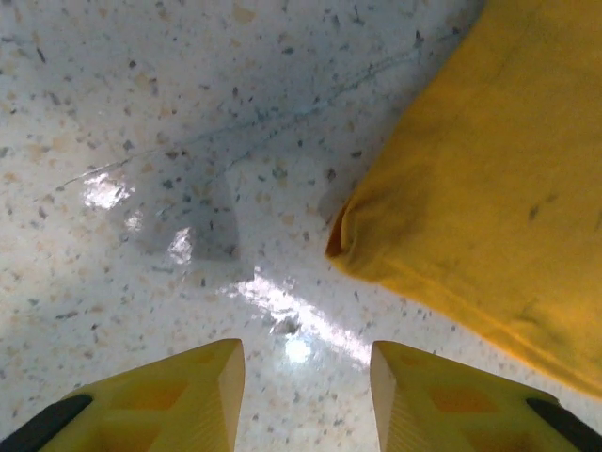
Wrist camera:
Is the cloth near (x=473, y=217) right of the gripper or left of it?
right
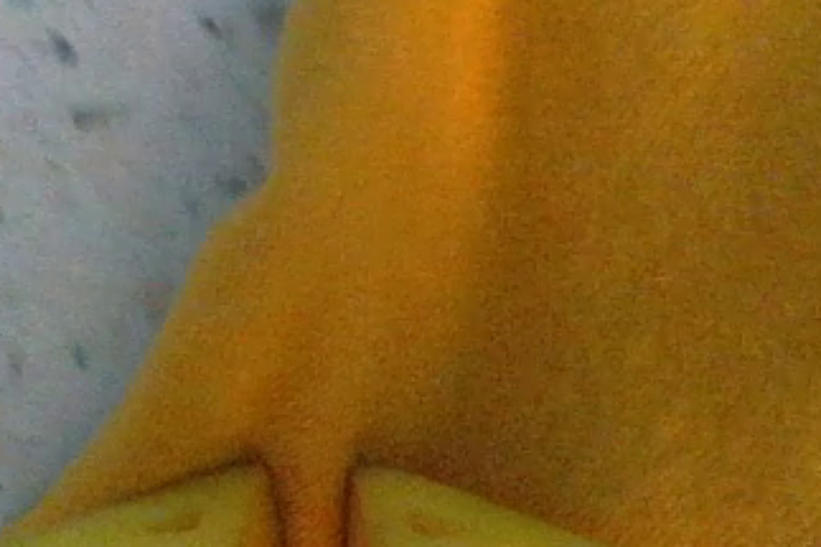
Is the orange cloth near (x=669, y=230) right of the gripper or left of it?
right
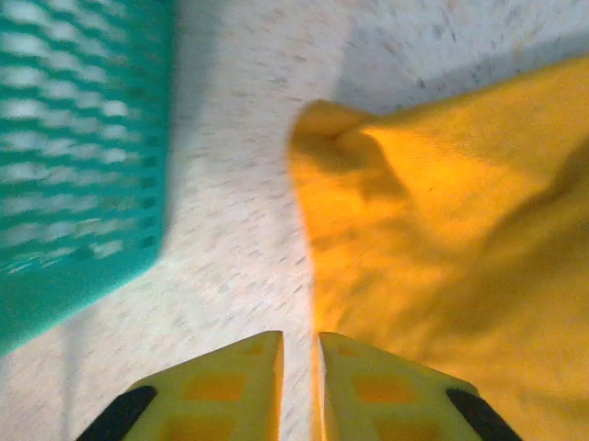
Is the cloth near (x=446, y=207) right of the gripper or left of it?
right
